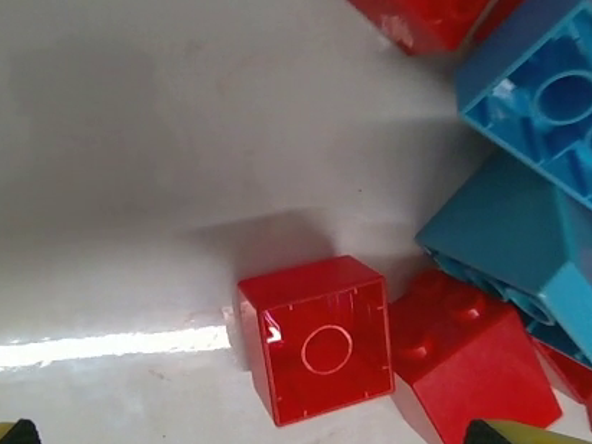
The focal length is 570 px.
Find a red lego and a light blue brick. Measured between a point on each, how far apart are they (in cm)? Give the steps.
Red lego: pixel (316, 317), depth ≈ 13.0 cm
Light blue brick: pixel (510, 235), depth ≈ 13.1 cm
Gap across the image ≈ 4.9 cm
Depth gap = 13.1 − 13.0 = 0.1 cm
Straight-line distance = √(gap across the image² + depth gap²) = √(4.9² + 0.1²) = 4.9 cm
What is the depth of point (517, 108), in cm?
12.3
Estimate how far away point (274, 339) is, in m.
0.128
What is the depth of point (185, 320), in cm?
14.6
